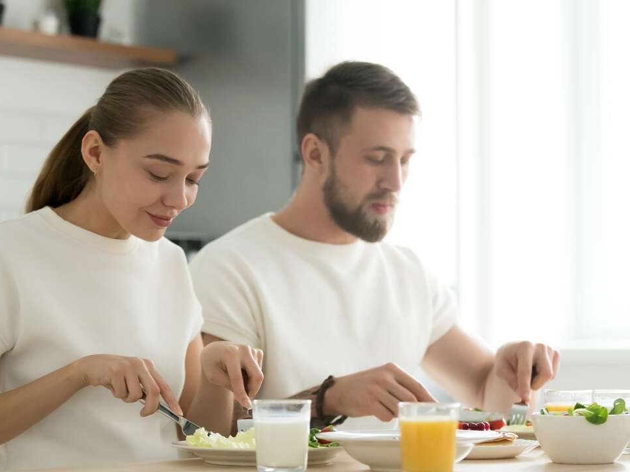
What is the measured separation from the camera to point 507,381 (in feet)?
7.03

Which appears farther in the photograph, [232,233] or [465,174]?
[465,174]

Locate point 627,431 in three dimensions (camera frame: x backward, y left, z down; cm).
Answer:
(-140, -41, 26)

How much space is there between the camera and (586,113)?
3327 mm

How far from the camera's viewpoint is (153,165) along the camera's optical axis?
171cm

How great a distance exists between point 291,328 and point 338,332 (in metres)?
0.12

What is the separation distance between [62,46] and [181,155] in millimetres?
2372

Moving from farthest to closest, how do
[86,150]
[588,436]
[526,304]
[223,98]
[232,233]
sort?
[223,98], [526,304], [232,233], [86,150], [588,436]

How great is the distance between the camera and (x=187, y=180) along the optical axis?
1762 millimetres

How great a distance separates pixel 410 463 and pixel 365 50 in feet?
8.33

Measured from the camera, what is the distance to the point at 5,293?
173cm

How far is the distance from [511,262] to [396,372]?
1.73 m

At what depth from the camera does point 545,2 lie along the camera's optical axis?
3367 mm

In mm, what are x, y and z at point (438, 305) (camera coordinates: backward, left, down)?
(-2536, -295, 165)

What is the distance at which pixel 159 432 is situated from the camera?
187 centimetres

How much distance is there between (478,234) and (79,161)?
1.78 m

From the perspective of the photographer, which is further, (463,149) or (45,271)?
(463,149)

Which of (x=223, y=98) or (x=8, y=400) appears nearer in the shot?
(x=8, y=400)

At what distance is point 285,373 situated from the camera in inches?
86.4

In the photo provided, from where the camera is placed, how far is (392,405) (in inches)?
65.0

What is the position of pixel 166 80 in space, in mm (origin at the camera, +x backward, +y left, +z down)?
(-1807, 252, -265)

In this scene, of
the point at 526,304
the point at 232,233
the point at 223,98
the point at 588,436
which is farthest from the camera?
the point at 223,98

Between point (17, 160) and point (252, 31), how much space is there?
3.39 ft
